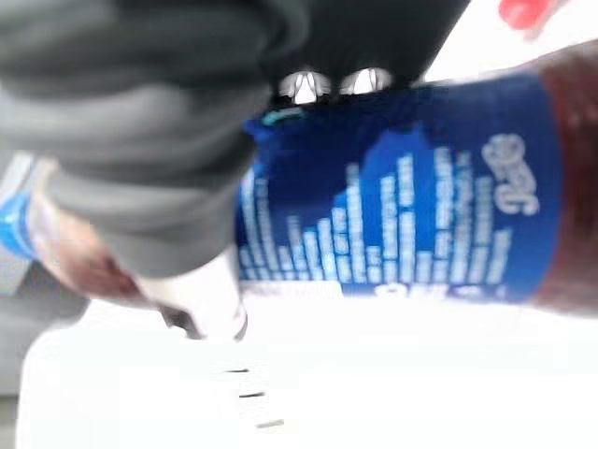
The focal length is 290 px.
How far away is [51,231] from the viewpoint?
0.10m

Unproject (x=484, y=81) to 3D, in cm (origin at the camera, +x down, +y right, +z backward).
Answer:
(-4.2, 5.4, -7.9)

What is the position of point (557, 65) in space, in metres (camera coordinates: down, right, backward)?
(-0.046, 0.072, -0.077)

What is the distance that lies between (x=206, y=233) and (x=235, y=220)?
0.61 inches

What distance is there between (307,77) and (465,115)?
0.04 meters

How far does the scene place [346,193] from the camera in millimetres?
78

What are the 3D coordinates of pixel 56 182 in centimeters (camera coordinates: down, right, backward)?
(-1.2, -4.8, -6.3)

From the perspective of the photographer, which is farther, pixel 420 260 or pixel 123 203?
pixel 420 260

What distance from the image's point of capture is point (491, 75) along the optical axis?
8.2 centimetres

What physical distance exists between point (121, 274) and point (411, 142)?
97mm

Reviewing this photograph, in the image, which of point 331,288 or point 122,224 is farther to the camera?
point 331,288

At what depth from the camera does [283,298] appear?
0.09 m

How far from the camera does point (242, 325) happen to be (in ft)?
0.35

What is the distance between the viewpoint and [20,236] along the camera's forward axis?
0.13m

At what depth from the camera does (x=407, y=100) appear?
8.0 centimetres

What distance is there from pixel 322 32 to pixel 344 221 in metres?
0.04

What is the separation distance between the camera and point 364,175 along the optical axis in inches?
2.99

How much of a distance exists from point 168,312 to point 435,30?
9.7cm

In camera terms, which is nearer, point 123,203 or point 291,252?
point 123,203

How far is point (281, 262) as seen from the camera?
82mm

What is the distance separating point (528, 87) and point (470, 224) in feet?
0.12
